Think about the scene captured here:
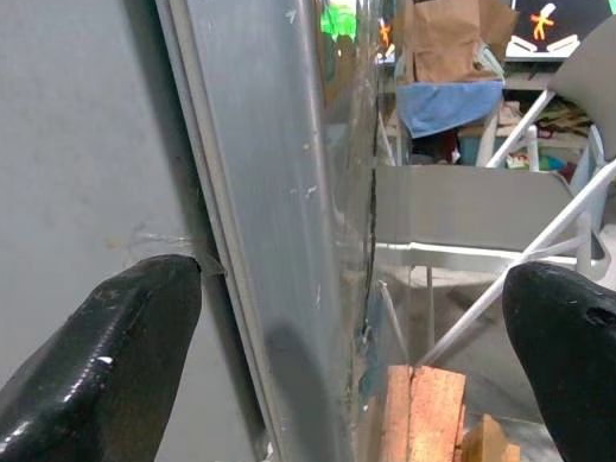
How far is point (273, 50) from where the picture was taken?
0.120m

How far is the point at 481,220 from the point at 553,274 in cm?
81.7

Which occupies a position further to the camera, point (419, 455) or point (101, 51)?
point (419, 455)

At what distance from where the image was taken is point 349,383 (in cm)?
19.0

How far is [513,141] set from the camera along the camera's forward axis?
102.3cm

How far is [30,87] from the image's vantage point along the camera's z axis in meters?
0.134

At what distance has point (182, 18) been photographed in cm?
11.1

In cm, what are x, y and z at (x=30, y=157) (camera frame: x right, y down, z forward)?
(-8.1, -2.1, 14.4)

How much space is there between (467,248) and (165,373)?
0.774m

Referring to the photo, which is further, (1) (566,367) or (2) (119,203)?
(2) (119,203)

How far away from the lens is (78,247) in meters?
0.157

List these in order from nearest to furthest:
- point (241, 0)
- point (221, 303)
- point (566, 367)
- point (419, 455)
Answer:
point (566, 367)
point (241, 0)
point (221, 303)
point (419, 455)

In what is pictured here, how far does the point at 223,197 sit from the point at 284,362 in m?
0.069

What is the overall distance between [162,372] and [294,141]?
0.238ft

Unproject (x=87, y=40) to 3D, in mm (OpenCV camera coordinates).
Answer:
(-56, -48, 127)

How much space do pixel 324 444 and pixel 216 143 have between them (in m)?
0.139

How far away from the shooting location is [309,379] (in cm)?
17.7

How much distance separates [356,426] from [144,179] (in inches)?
5.38

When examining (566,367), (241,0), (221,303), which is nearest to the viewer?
(566,367)

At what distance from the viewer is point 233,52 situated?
4.59 inches

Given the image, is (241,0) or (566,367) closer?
(566,367)

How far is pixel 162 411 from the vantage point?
8.1 cm

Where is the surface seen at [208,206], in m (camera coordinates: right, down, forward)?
(-0.028, -0.007, 0.138)
